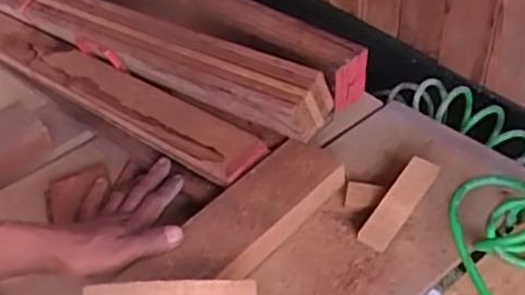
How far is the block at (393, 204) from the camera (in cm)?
62.0
